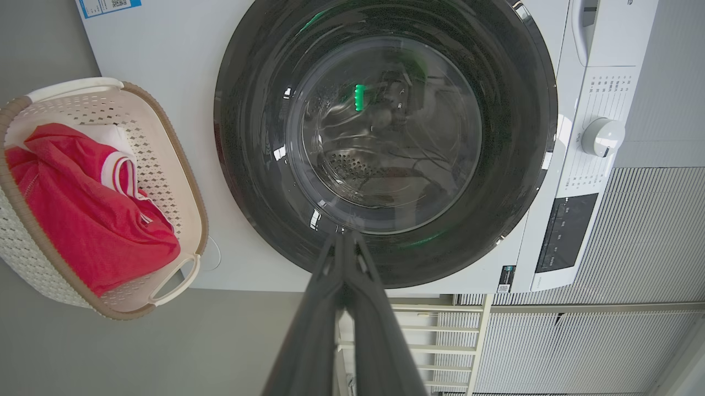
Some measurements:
1. Checking: how far is the white washing machine from my camera right now in centimeters? Round it.
About 38 centimetres.
2. Tell me the distance from the camera to the round knob. Use centimeters. Round it.
About 34 centimetres.
3. Looking at the round knob, how wide is it in centimeters? Round it.
About 5 centimetres.
4. What distance is the cream basket from the camera at in centimeters? Round it.
About 42 centimetres.
